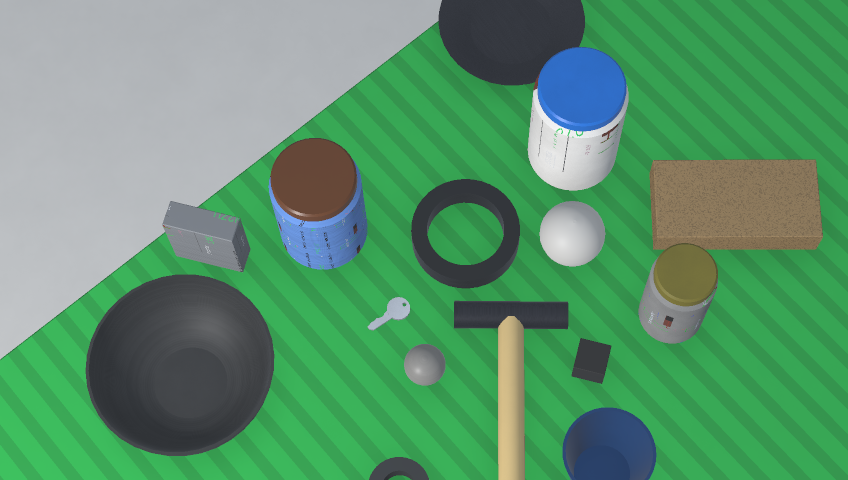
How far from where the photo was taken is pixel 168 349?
156.4cm

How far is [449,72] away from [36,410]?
1.763 ft

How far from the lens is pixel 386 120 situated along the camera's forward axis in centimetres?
165.5

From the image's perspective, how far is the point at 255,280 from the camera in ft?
5.23

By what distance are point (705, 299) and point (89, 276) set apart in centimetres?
111.8

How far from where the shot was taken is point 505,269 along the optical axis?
158.6cm

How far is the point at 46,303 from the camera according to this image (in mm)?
2291

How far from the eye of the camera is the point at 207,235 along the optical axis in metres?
1.52

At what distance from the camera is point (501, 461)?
1502 mm

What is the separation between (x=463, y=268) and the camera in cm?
156.9

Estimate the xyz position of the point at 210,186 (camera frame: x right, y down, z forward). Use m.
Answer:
(-0.312, -0.078, 2.352)

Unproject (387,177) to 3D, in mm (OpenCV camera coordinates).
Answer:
(-37, -63, 1632)

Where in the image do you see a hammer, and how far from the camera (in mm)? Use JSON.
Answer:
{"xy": [511, 365], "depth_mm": 1531}

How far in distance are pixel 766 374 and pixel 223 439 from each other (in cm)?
52.1

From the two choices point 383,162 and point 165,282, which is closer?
point 165,282

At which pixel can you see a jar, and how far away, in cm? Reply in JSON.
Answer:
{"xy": [577, 118], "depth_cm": 148.6}

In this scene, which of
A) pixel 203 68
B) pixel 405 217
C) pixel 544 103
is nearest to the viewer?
pixel 544 103

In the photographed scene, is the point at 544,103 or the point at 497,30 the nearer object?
the point at 544,103

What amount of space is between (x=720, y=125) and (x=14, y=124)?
1.18m
